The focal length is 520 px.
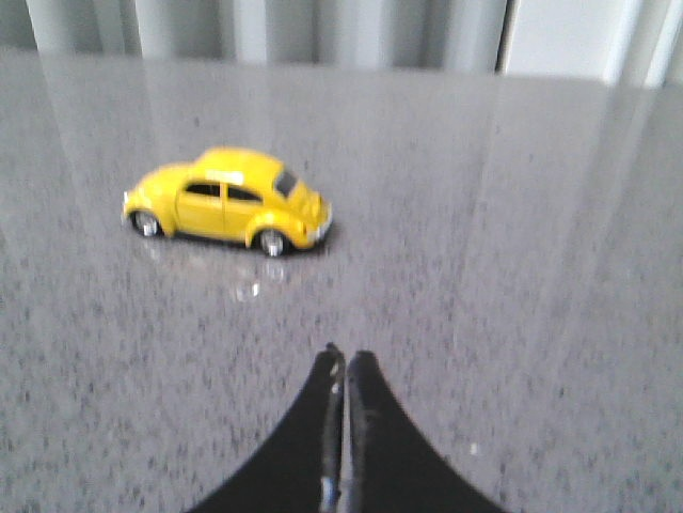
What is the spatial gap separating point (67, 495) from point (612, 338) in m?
0.213

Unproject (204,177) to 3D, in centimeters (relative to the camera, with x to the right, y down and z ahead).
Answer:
(-7.1, -3.4, 26.5)

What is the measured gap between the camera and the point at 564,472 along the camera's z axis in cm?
17.0

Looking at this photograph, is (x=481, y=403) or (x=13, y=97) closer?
(x=481, y=403)

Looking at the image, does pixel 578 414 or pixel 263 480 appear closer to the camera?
pixel 263 480

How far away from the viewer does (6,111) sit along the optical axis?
1.455 ft

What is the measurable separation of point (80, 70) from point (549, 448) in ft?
1.887

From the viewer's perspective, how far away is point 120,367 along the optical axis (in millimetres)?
201

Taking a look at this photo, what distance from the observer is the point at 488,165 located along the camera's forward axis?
15.30 inches

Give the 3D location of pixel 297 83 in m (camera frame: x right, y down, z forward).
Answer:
(-0.051, -0.170, 0.554)

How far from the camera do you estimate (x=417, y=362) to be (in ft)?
0.688

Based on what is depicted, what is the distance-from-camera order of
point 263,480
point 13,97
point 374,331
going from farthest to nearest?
point 13,97
point 374,331
point 263,480

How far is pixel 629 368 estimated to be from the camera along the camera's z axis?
21.2 cm

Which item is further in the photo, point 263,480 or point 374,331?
point 374,331

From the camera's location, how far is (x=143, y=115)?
1.470 ft

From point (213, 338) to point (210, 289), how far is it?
0.036 meters

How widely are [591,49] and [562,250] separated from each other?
16.18 inches

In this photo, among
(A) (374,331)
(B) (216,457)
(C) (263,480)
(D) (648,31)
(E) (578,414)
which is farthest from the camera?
(D) (648,31)

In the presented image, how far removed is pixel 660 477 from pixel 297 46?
0.573m

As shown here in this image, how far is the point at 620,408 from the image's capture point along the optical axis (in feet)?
0.636

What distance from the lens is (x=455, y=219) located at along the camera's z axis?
0.313 metres

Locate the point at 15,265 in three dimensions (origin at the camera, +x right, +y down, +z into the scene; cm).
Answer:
(-16.0, 1.0, 25.6)

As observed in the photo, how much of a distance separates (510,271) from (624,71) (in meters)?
0.452
